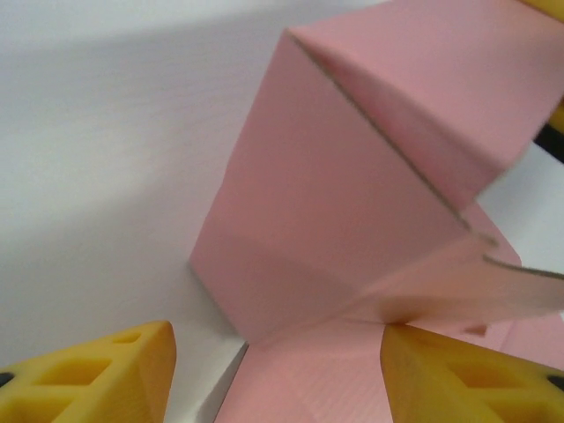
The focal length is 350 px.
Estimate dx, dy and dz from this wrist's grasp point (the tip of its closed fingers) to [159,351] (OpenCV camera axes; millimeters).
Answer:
(-30, -1, -11)

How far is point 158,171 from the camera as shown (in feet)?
0.452

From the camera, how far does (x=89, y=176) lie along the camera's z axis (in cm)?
12.4

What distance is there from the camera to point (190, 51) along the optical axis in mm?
162

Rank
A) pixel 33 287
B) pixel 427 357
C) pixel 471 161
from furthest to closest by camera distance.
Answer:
1. pixel 33 287
2. pixel 427 357
3. pixel 471 161

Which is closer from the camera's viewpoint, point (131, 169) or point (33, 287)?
point (33, 287)

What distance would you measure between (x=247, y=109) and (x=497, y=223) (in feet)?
0.669

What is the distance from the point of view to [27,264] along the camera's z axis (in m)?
0.107

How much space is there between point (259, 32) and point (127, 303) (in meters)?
0.154

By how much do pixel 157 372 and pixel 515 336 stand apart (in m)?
0.245

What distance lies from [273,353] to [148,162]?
0.092 meters

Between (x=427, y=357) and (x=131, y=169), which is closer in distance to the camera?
(x=427, y=357)

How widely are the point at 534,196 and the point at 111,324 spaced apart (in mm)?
338

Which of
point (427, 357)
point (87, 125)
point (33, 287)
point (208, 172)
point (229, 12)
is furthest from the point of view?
point (229, 12)

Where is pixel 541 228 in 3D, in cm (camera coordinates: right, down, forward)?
(22.1, 1.4, 28.8)

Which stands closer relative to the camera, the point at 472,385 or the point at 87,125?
the point at 472,385

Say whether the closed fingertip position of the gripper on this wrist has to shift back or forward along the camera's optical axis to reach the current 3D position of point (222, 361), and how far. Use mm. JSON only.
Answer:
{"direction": "forward", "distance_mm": 37}

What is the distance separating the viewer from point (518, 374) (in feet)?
0.210

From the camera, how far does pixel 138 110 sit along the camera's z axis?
140 mm

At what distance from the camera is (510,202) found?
0.274m

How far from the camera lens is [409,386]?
7.6cm

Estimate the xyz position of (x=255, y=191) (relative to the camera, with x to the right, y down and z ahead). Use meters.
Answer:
(-0.005, -0.004, 0.078)

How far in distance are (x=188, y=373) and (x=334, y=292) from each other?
0.255 feet

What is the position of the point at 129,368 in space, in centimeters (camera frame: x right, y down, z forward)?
(-2.9, 3.0, 6.6)

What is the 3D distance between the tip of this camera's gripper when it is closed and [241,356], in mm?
50

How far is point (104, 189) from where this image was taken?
0.411ft

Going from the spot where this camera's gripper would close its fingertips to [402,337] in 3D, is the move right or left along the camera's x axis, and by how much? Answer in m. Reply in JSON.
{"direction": "right", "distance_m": 0.027}
